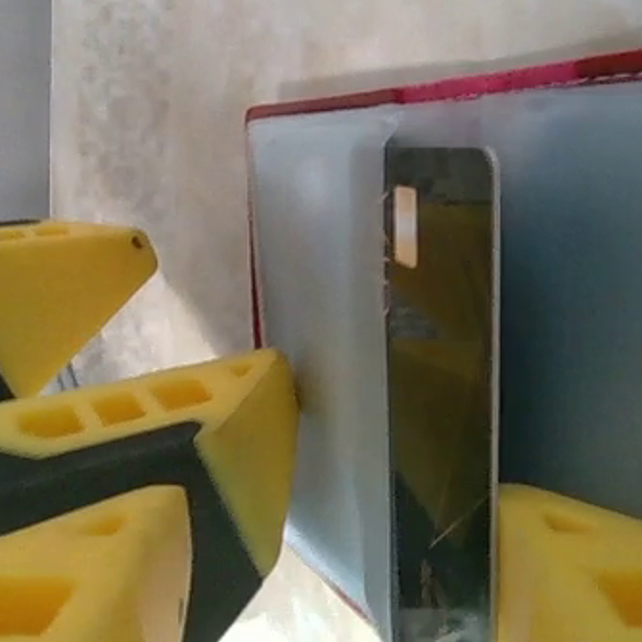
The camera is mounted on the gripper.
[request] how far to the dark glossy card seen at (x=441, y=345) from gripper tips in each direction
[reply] Go 14mm to the right, 15mm up and 17mm forward.
